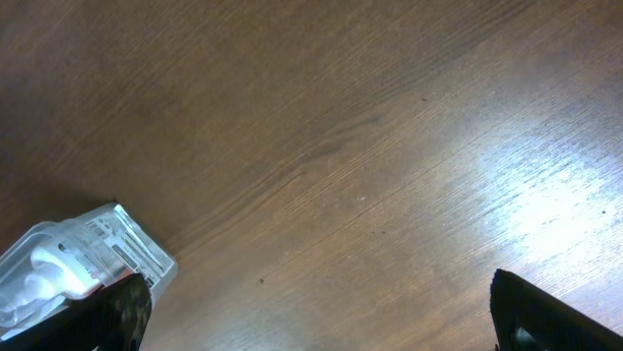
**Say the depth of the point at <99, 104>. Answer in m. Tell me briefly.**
The estimated depth of the point at <99, 104> from the camera is 0.349m.

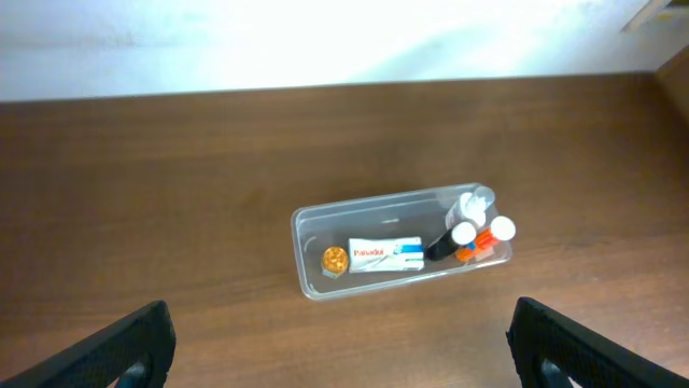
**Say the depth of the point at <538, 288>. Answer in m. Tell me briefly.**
The estimated depth of the point at <538, 288> from the camera is 0.614m.

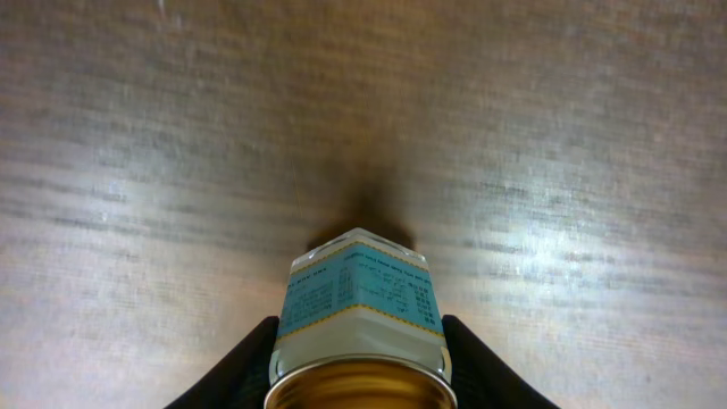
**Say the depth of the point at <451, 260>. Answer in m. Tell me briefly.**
The estimated depth of the point at <451, 260> from the camera is 0.115m.

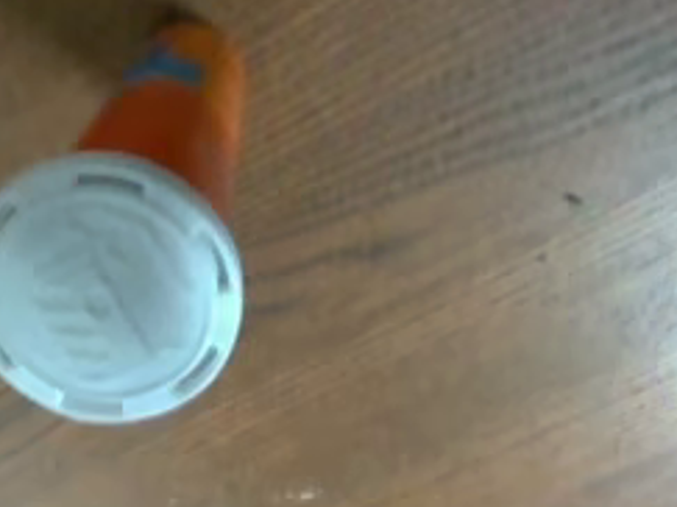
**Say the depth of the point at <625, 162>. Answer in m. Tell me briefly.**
The estimated depth of the point at <625, 162> from the camera is 0.250m.

